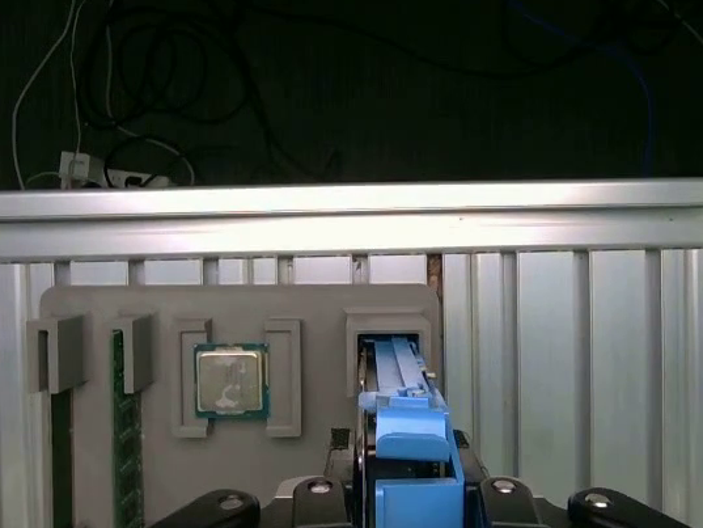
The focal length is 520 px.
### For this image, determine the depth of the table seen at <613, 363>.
Roughly 27.6 centimetres

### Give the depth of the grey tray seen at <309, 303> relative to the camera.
Roughly 27.0 centimetres

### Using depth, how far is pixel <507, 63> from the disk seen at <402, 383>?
Roughly 108.2 centimetres

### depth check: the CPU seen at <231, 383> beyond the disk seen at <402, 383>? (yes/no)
Yes

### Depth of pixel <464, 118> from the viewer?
Roughly 109.3 centimetres

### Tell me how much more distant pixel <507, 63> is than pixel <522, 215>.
Roughly 81.2 centimetres

